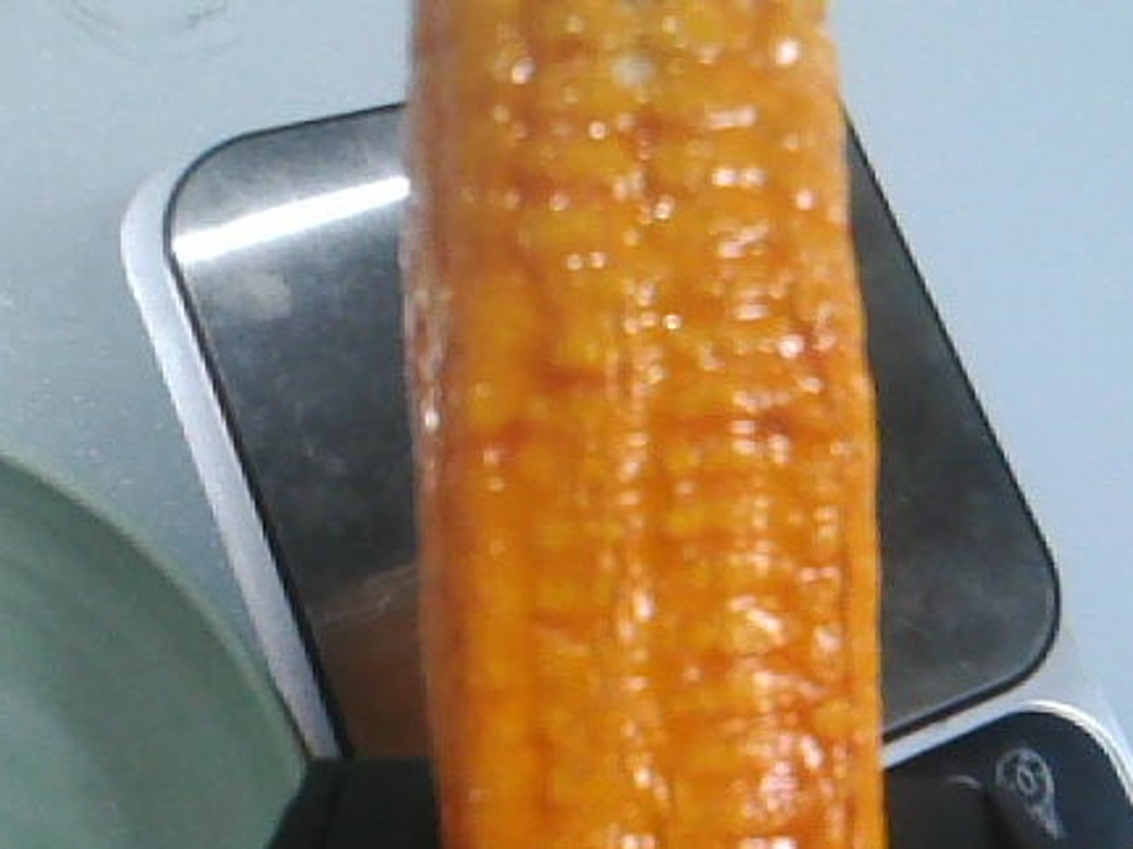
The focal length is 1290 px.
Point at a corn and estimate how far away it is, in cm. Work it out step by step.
Position in the image: (642, 392)
Endpoints: (424, 637), (873, 614)
Apparent size = √((873 − 424)² + (637 − 614)²) = 450 px
True size ≈ 3.2 cm
Distance = focal length × true size / apparent size = 1290 × 3.2 / 450 = 9.2 cm
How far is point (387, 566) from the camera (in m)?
0.214
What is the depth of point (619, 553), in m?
0.088
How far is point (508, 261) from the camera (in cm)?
8.8
